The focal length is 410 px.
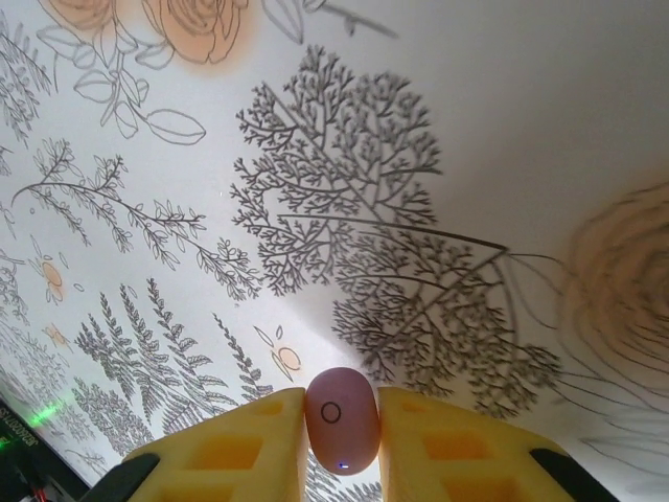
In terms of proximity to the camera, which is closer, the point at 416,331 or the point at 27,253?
the point at 416,331

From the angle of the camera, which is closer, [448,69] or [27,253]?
[448,69]

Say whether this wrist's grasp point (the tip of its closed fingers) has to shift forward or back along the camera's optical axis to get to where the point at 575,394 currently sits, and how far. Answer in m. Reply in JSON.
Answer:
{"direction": "back", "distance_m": 0.017}

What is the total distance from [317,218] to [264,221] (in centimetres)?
1.5

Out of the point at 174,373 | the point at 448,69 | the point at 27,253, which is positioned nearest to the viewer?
the point at 448,69

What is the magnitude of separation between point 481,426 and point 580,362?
22 mm

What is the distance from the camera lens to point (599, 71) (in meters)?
0.056

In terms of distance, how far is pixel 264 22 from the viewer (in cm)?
7.8

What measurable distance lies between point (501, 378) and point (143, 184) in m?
0.105

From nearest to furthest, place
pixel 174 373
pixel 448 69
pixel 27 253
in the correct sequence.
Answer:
1. pixel 448 69
2. pixel 174 373
3. pixel 27 253

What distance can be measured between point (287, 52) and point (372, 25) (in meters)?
0.018

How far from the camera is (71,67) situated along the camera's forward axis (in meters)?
0.112

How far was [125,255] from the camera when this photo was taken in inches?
5.39

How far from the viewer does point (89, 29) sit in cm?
10.3

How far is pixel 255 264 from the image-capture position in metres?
0.106

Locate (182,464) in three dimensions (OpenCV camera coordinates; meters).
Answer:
(-0.023, 0.032, 0.061)

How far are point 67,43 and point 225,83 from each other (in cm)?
5.7

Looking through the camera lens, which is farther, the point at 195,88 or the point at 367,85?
the point at 195,88

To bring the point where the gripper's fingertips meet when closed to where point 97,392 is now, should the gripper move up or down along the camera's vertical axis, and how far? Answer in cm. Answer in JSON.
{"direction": "down", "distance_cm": 3.6}

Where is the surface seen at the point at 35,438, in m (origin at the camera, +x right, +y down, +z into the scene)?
(-0.225, 0.140, 0.301)

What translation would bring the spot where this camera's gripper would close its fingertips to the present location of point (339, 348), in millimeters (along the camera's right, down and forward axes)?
(-1, -11, 10)

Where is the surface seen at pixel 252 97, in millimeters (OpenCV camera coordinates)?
(-18, -32, 86)

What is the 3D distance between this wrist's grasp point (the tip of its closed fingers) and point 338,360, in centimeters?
1.4

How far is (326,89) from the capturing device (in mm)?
77

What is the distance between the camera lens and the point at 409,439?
67 millimetres

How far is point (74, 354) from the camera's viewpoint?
19.7 centimetres

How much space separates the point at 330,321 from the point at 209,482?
0.159 feet
